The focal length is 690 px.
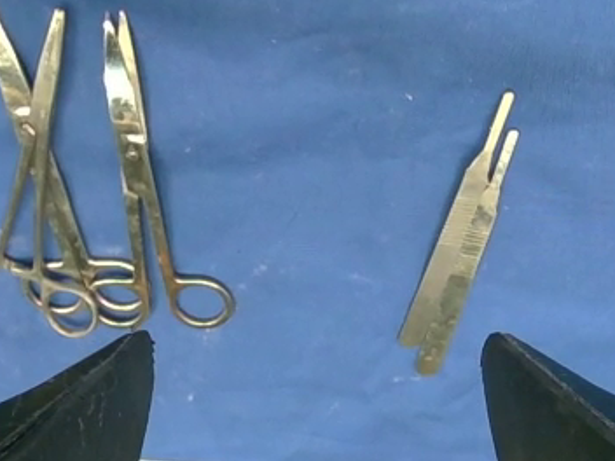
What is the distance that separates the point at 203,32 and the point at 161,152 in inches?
1.89

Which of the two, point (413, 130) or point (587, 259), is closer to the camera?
point (413, 130)

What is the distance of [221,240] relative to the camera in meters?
0.268

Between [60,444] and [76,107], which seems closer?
[60,444]

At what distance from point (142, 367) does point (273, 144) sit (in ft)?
0.396

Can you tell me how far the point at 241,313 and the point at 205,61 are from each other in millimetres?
111

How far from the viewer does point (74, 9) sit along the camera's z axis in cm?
21.5

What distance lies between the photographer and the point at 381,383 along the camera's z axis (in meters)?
0.313

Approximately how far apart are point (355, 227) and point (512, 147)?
0.064 m

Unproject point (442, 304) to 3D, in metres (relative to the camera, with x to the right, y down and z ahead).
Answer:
(0.056, 0.031, 0.283)

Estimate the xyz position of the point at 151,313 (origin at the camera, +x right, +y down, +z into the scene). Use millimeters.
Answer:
(-66, 35, 291)

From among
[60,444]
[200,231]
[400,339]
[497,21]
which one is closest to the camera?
[60,444]

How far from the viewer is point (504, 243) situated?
0.266m

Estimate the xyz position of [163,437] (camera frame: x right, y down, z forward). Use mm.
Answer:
(-72, 103, 339)

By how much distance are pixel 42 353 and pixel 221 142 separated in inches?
5.45

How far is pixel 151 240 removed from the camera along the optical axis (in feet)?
0.884

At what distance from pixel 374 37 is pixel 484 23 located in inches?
1.34

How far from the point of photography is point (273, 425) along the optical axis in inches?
13.06

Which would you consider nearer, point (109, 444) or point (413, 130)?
point (109, 444)

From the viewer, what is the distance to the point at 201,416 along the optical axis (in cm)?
32.9

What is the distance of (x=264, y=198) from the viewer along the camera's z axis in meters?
0.257

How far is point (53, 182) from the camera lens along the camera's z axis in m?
0.253

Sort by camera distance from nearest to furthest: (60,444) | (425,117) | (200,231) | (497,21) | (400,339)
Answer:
(60,444) → (497,21) → (425,117) → (200,231) → (400,339)
